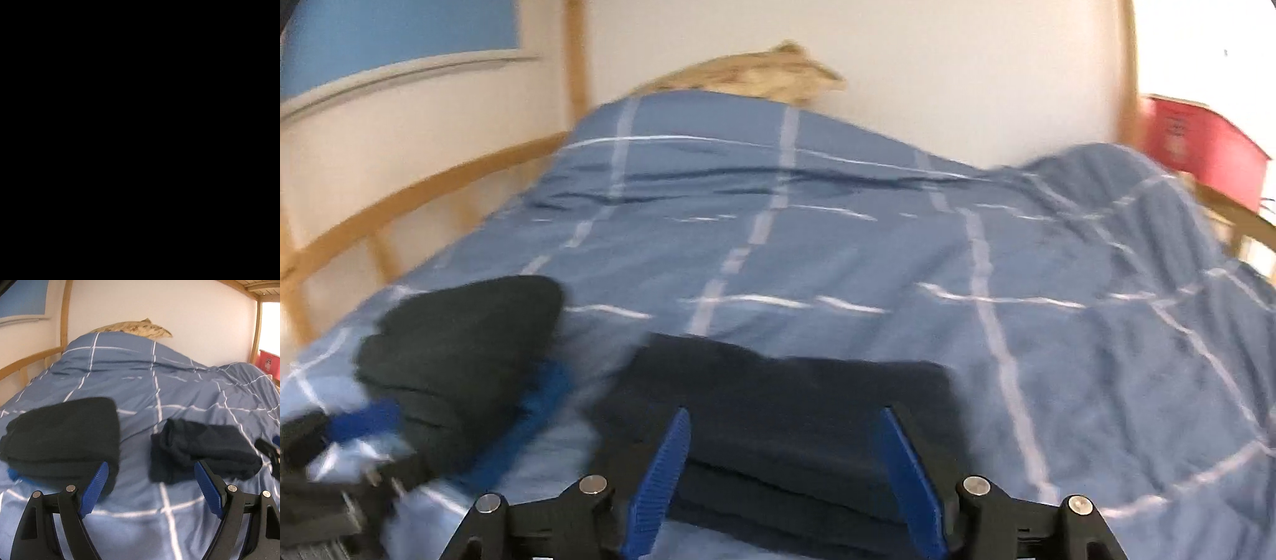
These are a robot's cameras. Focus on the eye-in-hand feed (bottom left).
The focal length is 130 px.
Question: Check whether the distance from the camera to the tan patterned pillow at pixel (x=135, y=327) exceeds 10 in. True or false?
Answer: True

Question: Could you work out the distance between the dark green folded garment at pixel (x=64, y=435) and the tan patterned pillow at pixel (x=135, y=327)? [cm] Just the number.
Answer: 77.2

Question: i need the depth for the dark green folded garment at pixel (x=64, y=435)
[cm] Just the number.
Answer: 17.5

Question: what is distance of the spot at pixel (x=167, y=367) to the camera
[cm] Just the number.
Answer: 74.4

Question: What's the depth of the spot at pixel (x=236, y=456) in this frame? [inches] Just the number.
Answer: 8.3

